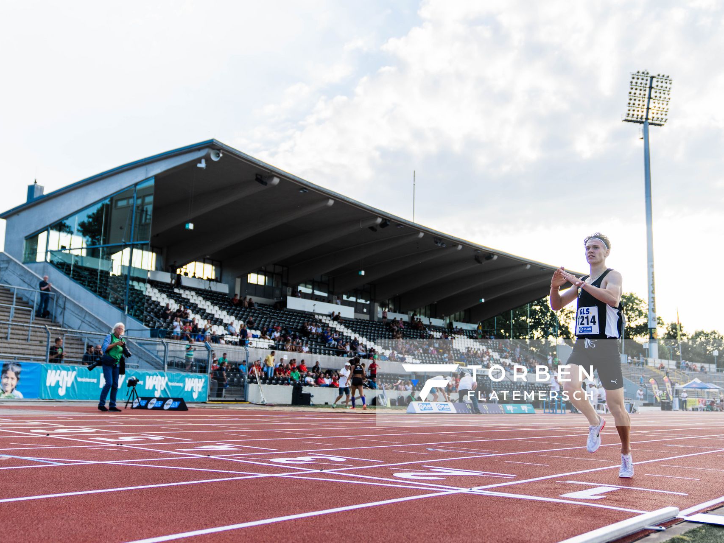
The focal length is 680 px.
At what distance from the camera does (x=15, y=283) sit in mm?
30550

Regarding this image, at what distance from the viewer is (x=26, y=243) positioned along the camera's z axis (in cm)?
3199

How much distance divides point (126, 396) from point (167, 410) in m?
3.18

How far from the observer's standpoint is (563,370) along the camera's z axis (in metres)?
25.2

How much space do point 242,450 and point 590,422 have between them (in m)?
3.59

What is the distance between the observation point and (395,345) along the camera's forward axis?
39.6 m

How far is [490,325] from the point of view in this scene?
66.3 meters

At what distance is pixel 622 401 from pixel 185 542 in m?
4.20

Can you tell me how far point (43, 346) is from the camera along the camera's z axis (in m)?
20.7

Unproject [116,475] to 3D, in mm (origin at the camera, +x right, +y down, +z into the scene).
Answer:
(-1859, 1541, 5177)

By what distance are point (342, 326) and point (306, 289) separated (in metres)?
4.73

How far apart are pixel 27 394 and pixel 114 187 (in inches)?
541

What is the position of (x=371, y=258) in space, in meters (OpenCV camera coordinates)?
(0.66, -0.90, 47.47)

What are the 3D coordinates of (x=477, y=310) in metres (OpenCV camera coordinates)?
(11.11, 3.72, 64.91)

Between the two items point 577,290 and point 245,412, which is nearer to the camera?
point 577,290

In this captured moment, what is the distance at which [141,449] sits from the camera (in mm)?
7116

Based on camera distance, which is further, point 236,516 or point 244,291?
point 244,291

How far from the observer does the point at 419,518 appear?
371 cm

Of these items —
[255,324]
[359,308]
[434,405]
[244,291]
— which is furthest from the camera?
[359,308]

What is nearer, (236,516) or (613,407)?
(236,516)

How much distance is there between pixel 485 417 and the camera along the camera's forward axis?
22.1m

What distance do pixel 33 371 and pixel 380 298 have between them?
37680mm

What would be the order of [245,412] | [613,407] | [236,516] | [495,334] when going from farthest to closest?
[495,334] → [245,412] → [613,407] → [236,516]
